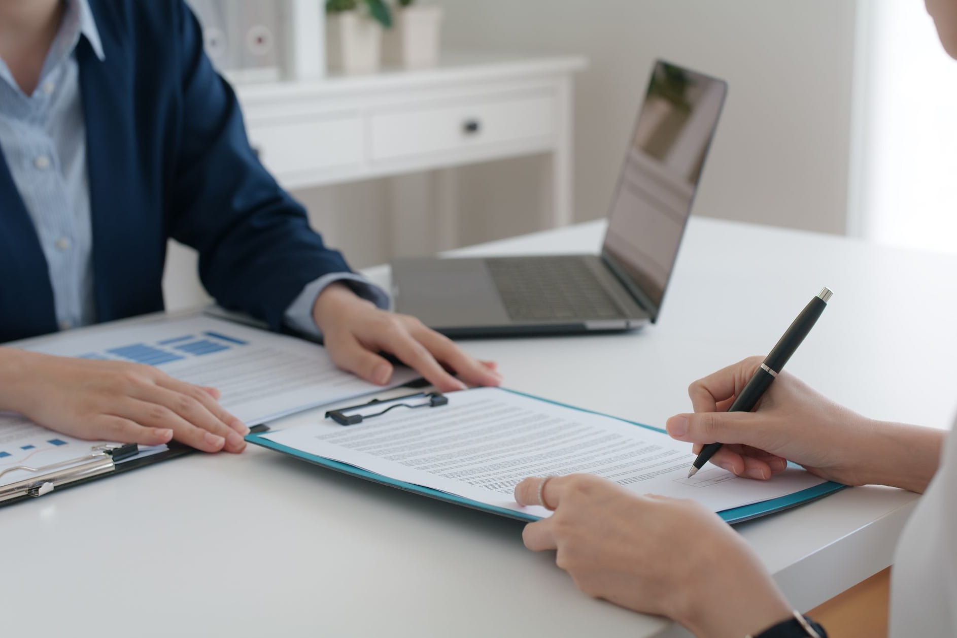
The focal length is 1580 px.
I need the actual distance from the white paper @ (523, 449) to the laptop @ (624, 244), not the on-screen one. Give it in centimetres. About 41.3 cm.
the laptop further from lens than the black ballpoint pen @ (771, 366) Yep.
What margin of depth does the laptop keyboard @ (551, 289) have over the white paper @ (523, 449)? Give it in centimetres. About 34.5 cm.
